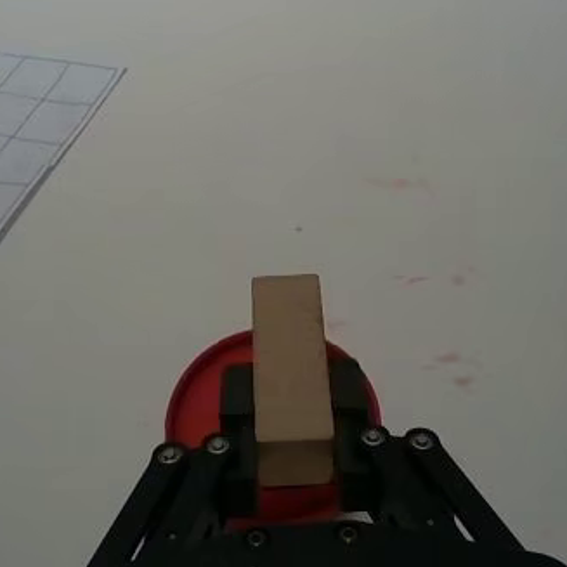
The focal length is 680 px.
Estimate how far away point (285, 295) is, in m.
0.17
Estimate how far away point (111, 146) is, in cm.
30.5
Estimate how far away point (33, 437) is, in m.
0.21
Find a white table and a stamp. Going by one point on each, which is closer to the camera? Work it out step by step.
White table: pixel (500, 137), depth ~ 30.6 cm
Stamp: pixel (290, 378), depth ~ 16.1 cm
Depths: 16.1 < 30.6
Closer: stamp
